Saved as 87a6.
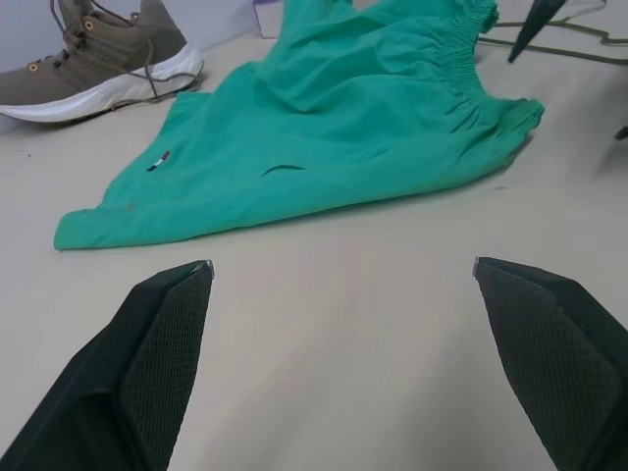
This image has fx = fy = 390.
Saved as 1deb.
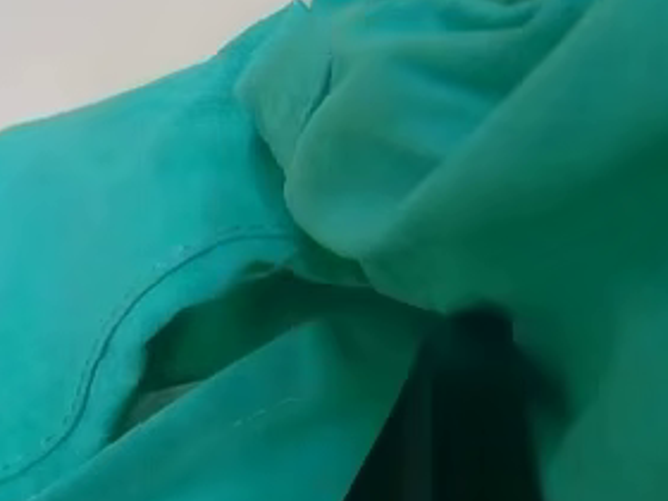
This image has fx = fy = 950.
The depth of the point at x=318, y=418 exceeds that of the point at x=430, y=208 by 3.4 cm.
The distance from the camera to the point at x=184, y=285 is 11.2 cm.
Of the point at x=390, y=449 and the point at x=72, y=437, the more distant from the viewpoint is the point at x=72, y=437.
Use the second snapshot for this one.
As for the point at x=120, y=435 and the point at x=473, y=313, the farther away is the point at x=120, y=435.
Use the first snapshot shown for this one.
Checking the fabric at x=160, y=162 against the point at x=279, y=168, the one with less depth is the point at x=279, y=168.
